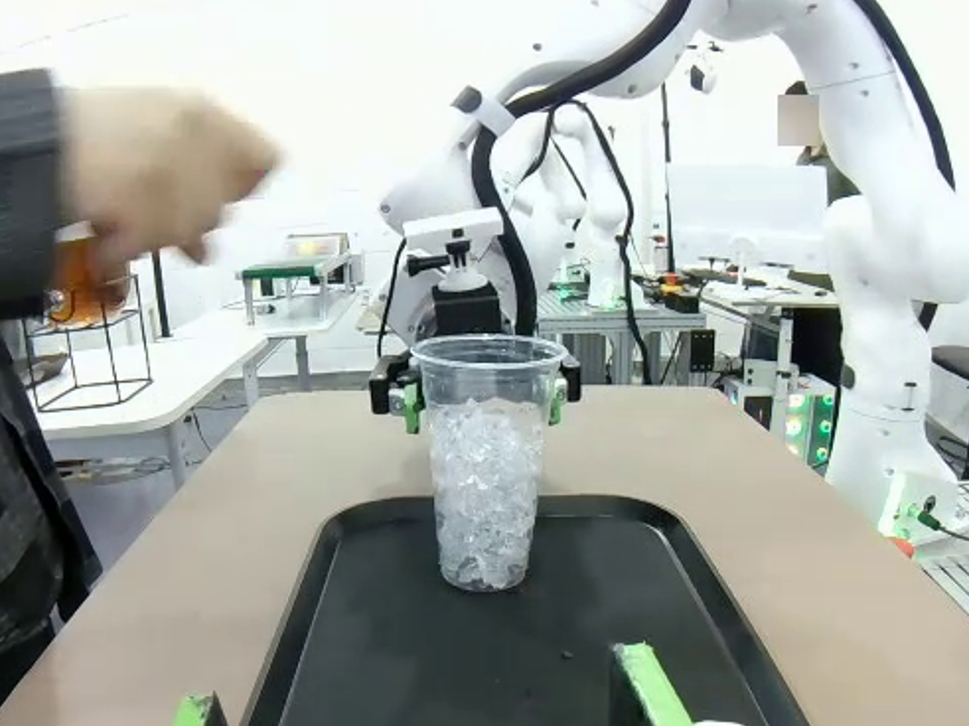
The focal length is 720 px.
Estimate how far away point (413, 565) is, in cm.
48.2
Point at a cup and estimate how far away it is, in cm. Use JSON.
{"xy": [490, 385], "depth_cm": 37.9}
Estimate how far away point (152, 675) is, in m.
0.379
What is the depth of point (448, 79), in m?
3.213
